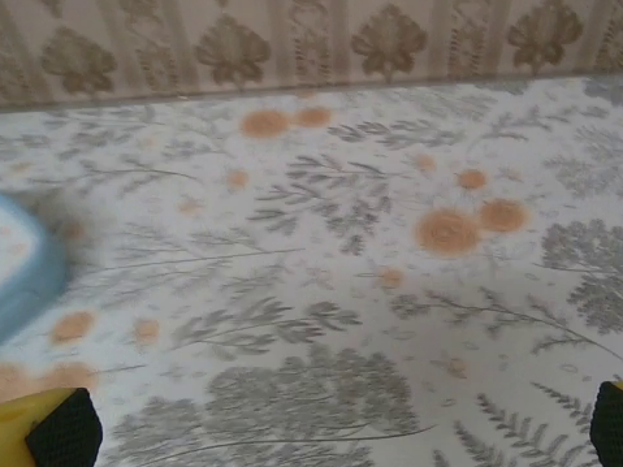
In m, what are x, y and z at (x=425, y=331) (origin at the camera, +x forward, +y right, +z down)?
(0.284, 0.064, 0.055)

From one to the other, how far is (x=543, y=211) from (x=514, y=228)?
0.027m

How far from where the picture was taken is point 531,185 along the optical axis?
35.1cm

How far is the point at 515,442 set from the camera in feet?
0.789

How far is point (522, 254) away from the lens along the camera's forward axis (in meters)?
0.313

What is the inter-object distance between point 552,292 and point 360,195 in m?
0.140

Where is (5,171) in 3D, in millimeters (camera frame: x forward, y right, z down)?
(408, -240, -49)

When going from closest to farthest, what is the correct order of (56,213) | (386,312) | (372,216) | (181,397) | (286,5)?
(181,397), (386,312), (372,216), (56,213), (286,5)

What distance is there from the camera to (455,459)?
0.781 feet

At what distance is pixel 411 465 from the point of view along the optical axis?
239 millimetres

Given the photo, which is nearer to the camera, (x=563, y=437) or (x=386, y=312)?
(x=563, y=437)

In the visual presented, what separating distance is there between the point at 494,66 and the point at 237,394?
1.238 feet

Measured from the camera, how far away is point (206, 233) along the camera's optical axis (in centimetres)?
34.7

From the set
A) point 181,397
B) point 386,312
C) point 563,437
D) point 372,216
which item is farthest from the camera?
point 372,216

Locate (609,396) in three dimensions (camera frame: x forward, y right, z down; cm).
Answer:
(8.7, 5.3, 2.9)

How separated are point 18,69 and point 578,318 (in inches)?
19.74

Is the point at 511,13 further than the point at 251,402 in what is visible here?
Yes

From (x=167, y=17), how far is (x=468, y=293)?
0.337 m

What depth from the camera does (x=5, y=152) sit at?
16.68 inches

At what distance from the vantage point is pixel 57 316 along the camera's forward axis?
1.025 ft

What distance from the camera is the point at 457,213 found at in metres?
0.340

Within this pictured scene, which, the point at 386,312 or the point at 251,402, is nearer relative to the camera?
the point at 251,402

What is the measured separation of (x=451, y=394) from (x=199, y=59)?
1.183 ft
